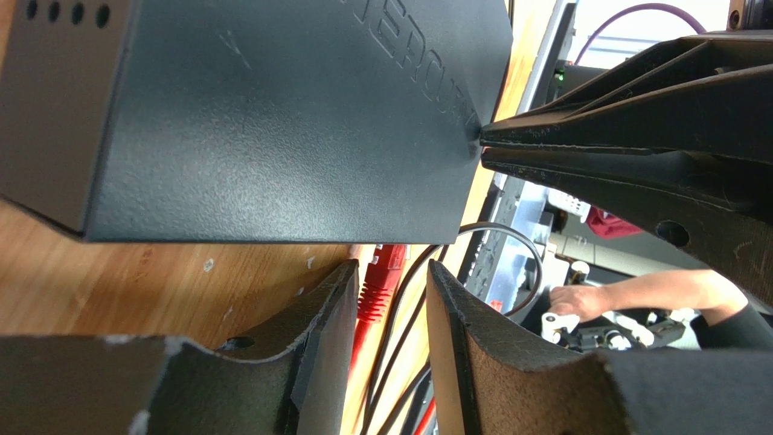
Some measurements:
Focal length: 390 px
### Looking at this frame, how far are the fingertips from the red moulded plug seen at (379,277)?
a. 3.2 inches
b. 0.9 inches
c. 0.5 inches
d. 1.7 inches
c.

